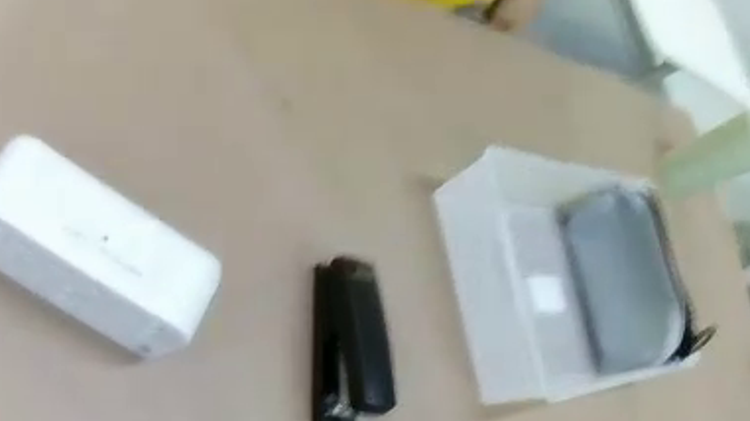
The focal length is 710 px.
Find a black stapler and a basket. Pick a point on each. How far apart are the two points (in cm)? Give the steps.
Black stapler: pixel (351, 341), depth ≈ 46.6 cm
Basket: pixel (463, 262), depth ≈ 60.0 cm
Offset in the image plane ≈ 10.4 cm
Depth offset = 60.0 - 46.6 = 13.4 cm
Straight-line distance = √(offset in the image plane² + depth offset²) = √(10.4² + 13.4²) = 17.0 cm
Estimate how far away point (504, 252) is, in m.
0.557
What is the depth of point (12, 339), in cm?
35.7
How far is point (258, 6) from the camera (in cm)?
55.8
